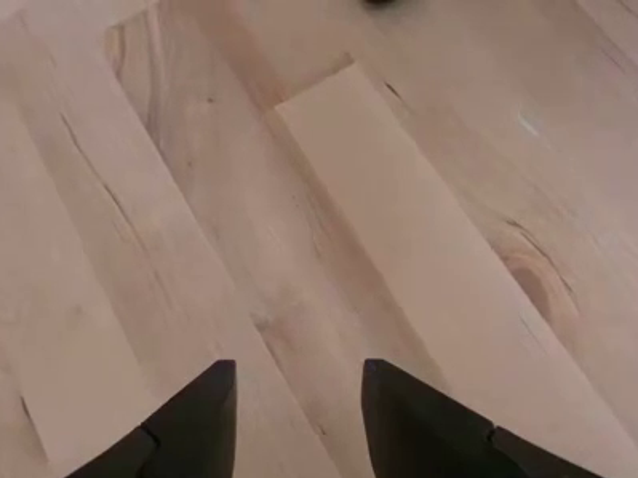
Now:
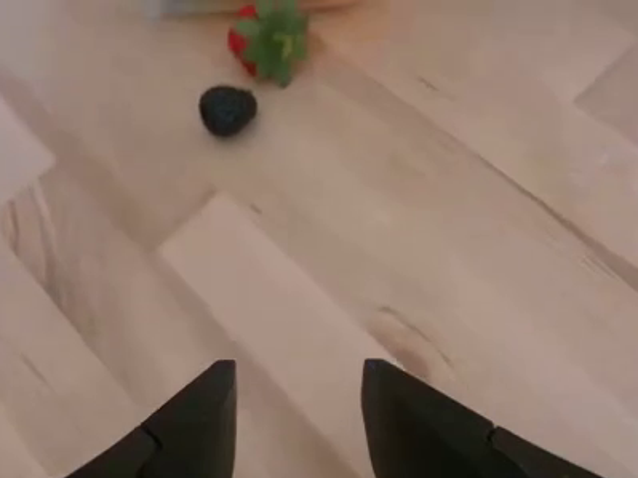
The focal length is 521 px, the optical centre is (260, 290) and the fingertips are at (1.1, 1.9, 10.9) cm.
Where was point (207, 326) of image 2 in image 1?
[315, 200]
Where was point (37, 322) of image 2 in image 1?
[130, 155]
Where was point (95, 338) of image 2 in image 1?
[189, 181]
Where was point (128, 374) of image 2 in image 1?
[219, 230]
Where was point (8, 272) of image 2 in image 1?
[107, 98]
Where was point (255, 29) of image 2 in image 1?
out of view
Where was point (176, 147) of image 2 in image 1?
[319, 8]
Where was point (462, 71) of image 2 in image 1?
out of view
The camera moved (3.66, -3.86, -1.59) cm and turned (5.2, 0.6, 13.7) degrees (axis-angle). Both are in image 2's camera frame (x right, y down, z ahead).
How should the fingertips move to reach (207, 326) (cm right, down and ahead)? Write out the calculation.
Same point in image 1: (315, 200)
Lens distortion: small
With the camera's turn undone = (315, 200) rotated by (-5.2, -0.6, -13.7) degrees = (292, 238)
Disparity in y = 238 - 326 = -88 px
Pixels from centre = 238 - 290 = -52 px
Depth = (focal length * move down - pixels from centre * move ahead) / disparity = (521 * (-3.86) - (-52) * (-1.59)) / (-88) = (-2011.06 - 82.68) / (-88) = -2093.74 / (-88) = 23.8 cm
Right of the camera = (x - centre x) * depth / focal length = (207 - 260) * 23.8 / 521 = -2.4 cm
Down from the camera = (y - centre y) * depth / focal length = (326 - 290) * 23.8 / 521 = 1.6 cm
From the fingertips = (right, down, depth) - fingertips = (-2.4, 1.6, 23.8) - (1.1, 1.9, 10.9) = (-3.5, -0.3, 12.9) cm
Between the fingers? no
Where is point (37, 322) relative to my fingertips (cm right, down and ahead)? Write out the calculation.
Same point in image 1: (130, 155)
Lens distortion: small
With the camera's turn undone = (130, 155) rotated by (-5.2, -0.6, -13.7) degrees = (104, 238)
Disparity in y = 238 - 322 = -84 px
Pixels from centre = 238 - 290 = -52 px
Depth = (focal length * move down - pixels from centre * move ahead) / disparity = (521 * (-3.86) - (-52) * (-1.59)) / (-84) = (-2011.06 - 82.68) / (-84) = -2093.74 / (-84) = 24.9 cm
Right of the camera = (x - centre x) * depth / focal length = (37 - 260) * 24.9 / 521 = -10.7 cm
Down from the camera = (y - centre y) * depth / focal length = (322 - 290) * 24.9 / 521 = 1.5 cm
From the fingertips = (right, down, depth) - fingertips = (-10.7, 1.5, 24.9) - (1.1, 1.9, 10.9) = (-11.8, -0.4, 14.0) cm
Between the fingers? no
